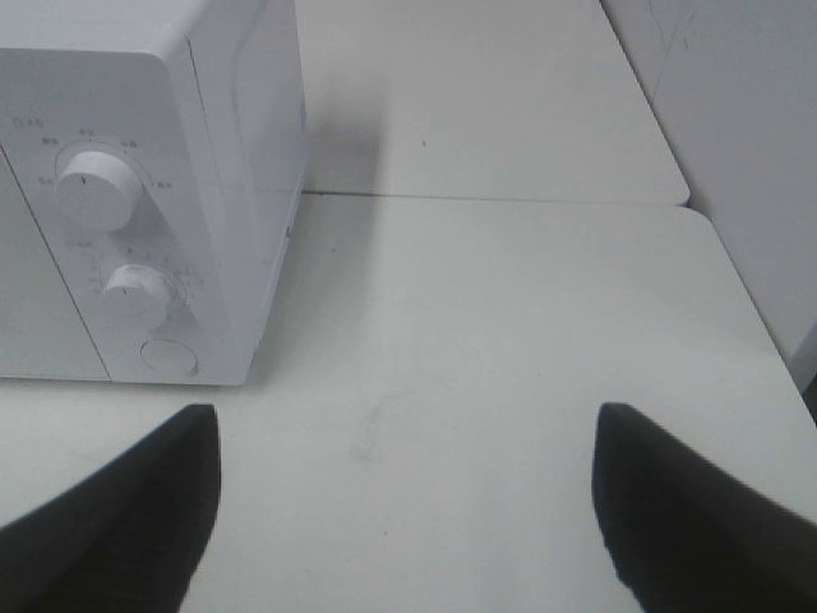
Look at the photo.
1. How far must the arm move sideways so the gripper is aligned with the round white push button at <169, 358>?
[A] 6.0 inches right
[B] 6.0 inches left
B
